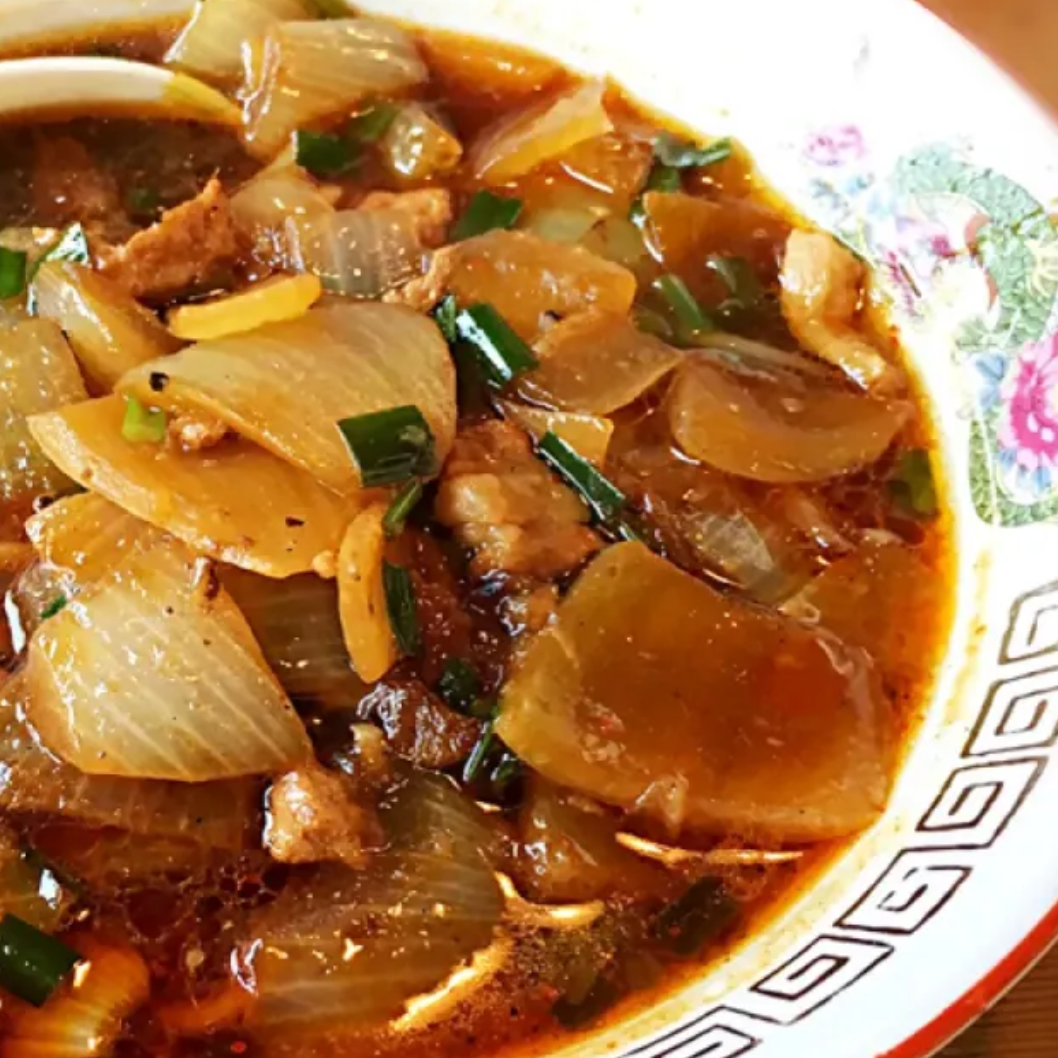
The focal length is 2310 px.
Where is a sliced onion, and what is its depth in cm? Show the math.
Pixel: (698, 710)
Opposite edges: (523, 653), (886, 771)
Size in pixels = sqrt((886 - 523)**2 + (771 - 653)**2) = 382 px
Actual size ~ 4.9 cm
Depth = focal length * actual size / size in pixels = 2310 * 4.9 / 382 = 29.6 cm
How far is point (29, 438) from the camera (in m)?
0.329
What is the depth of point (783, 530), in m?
0.328
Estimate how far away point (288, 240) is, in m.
0.364
